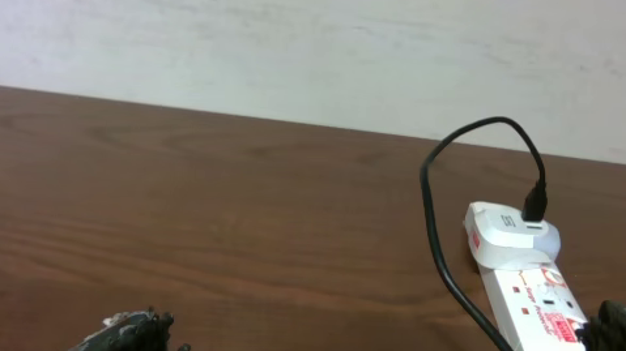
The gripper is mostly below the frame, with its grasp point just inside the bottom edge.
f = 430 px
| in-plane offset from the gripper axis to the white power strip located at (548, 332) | Right: 13 cm, down: 14 cm |
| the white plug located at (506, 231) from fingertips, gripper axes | Right: 11 cm, down: 10 cm, forward: 23 cm |
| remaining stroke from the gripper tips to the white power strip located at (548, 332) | 16 cm |
